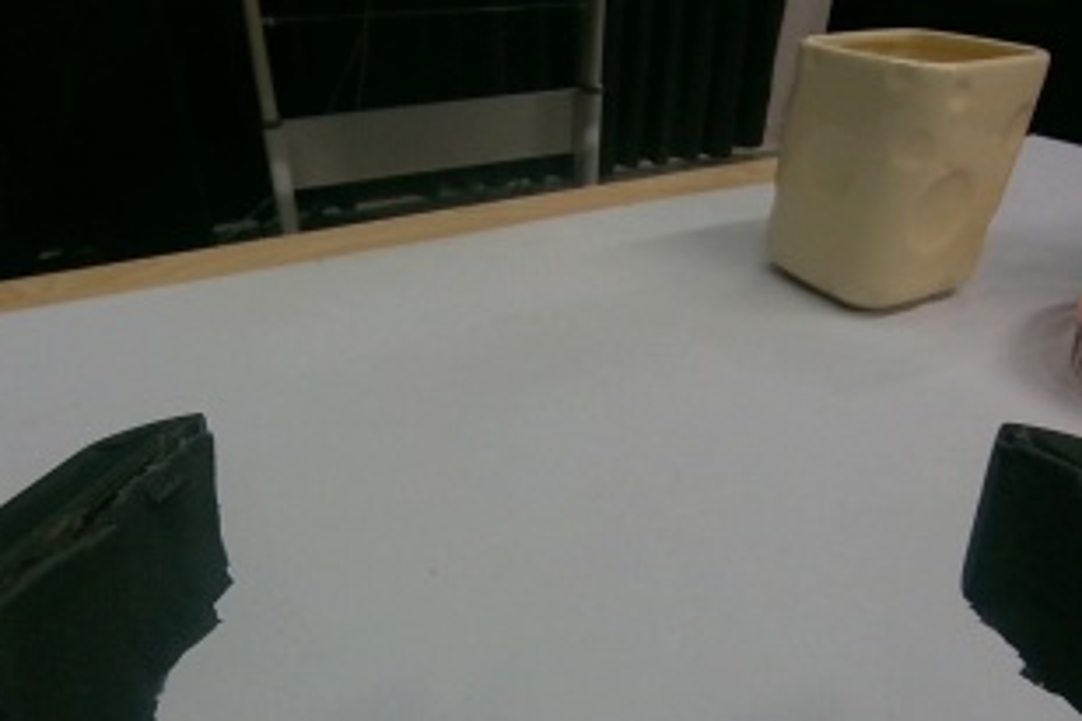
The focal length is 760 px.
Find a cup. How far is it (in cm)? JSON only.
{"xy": [915, 96], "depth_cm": 30.3}
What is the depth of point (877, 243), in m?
0.339
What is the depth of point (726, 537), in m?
0.237
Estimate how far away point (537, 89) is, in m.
1.965
